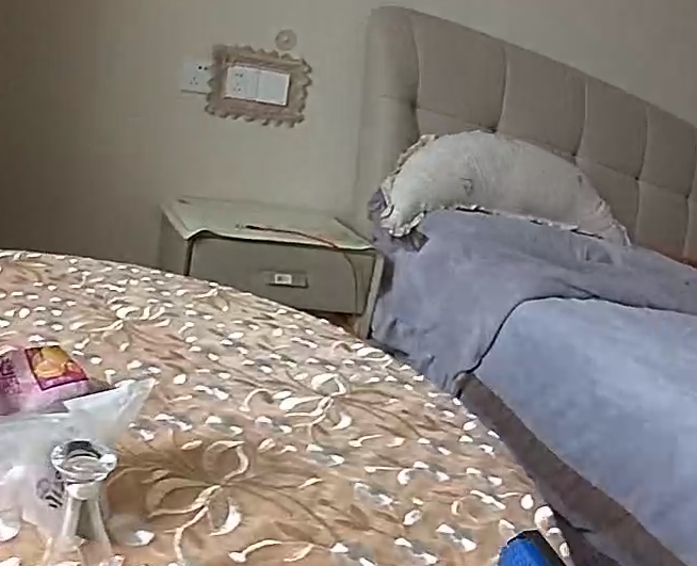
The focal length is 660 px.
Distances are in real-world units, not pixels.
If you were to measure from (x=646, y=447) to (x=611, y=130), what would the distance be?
1500mm

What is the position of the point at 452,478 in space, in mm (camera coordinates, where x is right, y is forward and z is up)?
(71, 418, -126)

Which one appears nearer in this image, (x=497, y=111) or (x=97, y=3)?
(x=97, y=3)

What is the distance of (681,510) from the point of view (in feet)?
2.54

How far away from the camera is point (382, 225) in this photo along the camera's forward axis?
1560mm

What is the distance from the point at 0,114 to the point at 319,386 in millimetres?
1313

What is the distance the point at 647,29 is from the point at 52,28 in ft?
6.47

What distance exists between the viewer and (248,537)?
0.31 meters

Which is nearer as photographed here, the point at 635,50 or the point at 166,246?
the point at 166,246

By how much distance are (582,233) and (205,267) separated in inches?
39.05

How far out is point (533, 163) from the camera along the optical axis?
5.737ft

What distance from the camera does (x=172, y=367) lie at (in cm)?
47.5

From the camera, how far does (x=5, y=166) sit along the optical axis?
1.45m

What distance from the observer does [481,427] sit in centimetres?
49.9

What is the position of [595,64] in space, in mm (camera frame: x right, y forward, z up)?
(865, 2064, 759)

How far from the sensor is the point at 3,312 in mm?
505

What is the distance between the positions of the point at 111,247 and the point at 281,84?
2.046ft

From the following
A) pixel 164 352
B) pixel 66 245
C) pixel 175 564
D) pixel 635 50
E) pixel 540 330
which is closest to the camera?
pixel 175 564

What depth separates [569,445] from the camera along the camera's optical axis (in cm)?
98.8

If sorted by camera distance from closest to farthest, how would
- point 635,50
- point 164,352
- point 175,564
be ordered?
point 175,564 < point 164,352 < point 635,50

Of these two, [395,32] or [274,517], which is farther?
[395,32]

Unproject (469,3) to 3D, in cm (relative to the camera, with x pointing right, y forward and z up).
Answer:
(38.4, 182.1, 83.5)

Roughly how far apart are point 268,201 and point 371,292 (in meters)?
0.41
